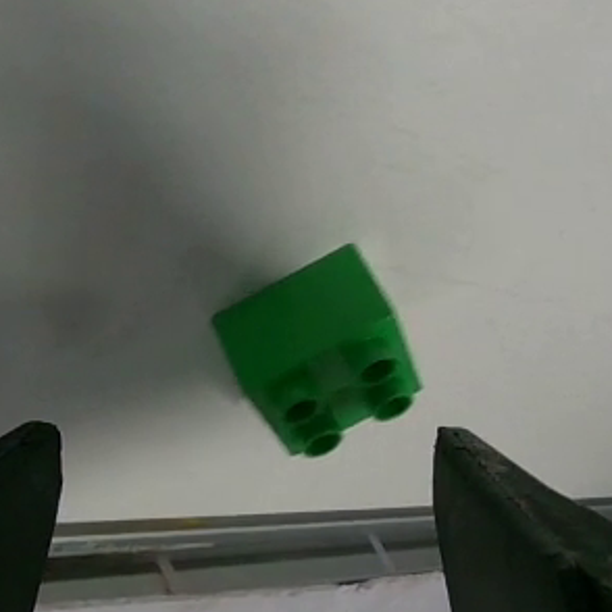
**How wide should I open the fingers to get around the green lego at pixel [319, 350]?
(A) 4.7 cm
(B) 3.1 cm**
B

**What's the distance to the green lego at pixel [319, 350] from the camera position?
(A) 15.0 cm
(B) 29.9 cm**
A

